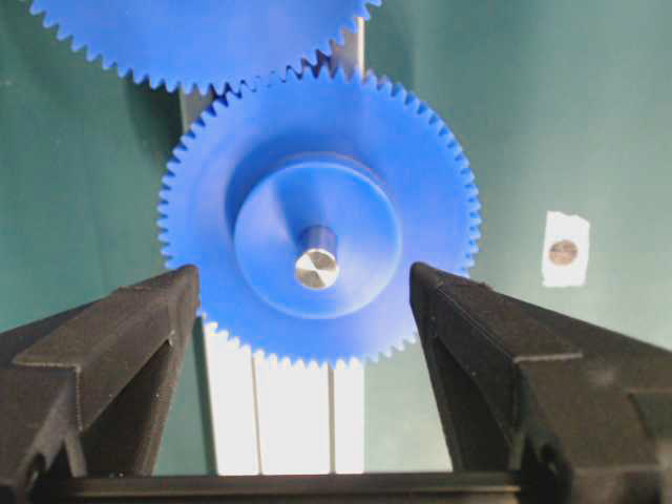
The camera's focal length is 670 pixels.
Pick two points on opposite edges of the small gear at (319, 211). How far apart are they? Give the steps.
True span ≈ 9.7 cm
Edge pixels: (221, 328), (415, 98)
Span in the image = √((415 - 221)² + (328 - 98)²) = 301 px
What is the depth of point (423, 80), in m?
0.244
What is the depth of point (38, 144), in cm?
25.7
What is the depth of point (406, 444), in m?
0.307
